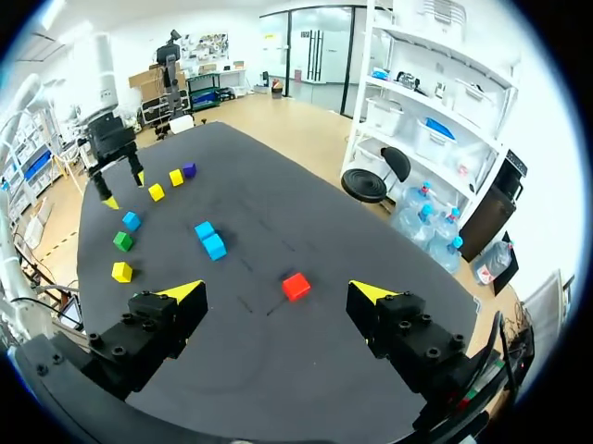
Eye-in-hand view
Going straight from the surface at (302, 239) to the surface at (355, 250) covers 11 cm.
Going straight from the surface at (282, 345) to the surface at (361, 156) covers 154 cm.
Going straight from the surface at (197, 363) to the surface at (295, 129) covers 271 cm.
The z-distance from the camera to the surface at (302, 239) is 38 cm.
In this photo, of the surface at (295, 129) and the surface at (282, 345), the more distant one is the surface at (295, 129).
